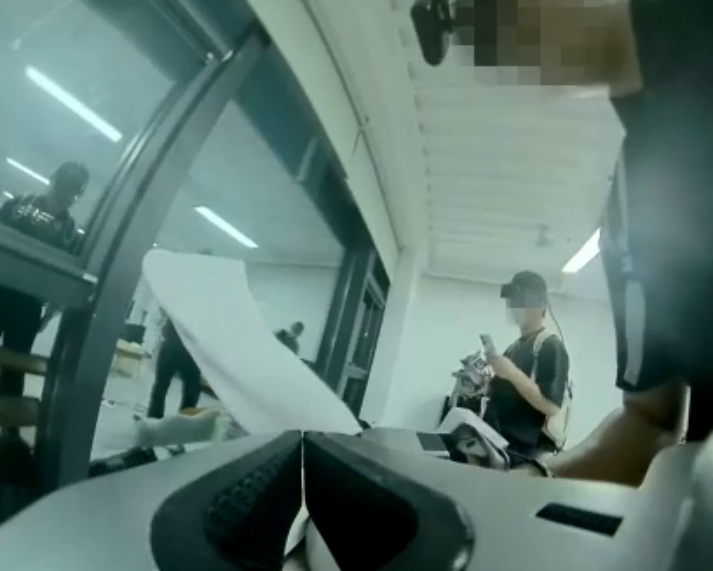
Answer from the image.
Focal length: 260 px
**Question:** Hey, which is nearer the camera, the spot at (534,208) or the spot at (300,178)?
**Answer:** spot at (300,178)

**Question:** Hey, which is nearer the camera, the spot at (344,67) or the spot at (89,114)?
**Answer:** spot at (89,114)

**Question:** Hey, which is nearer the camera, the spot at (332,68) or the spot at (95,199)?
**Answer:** spot at (95,199)

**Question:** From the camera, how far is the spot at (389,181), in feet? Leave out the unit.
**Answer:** 7.3

